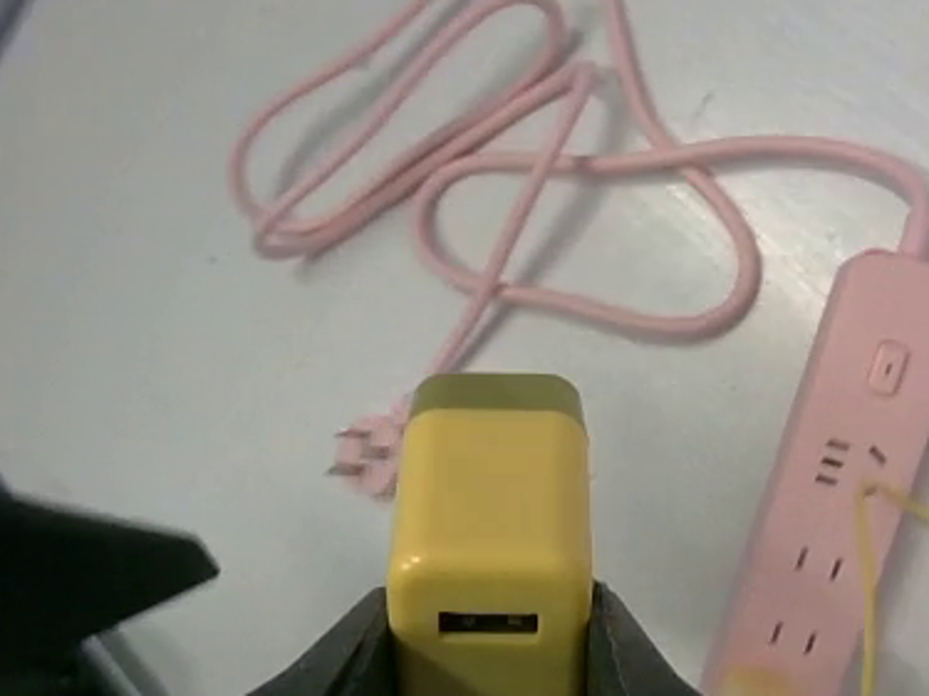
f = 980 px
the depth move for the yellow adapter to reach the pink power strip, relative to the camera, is farther
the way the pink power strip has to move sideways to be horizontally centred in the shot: left.
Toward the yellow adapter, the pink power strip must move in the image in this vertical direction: down.
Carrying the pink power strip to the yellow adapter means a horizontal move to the left in the frame.
